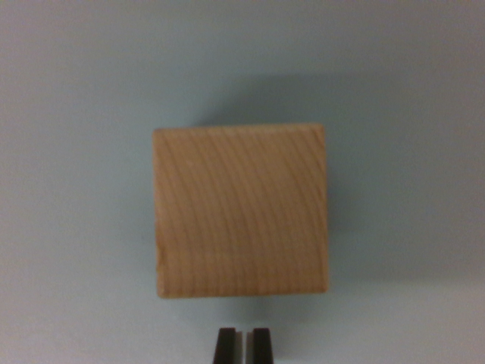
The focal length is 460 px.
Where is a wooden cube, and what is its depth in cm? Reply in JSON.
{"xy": [241, 189], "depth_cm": 11.5}
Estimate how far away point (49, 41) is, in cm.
15.5
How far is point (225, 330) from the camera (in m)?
0.146
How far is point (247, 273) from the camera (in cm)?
11.6
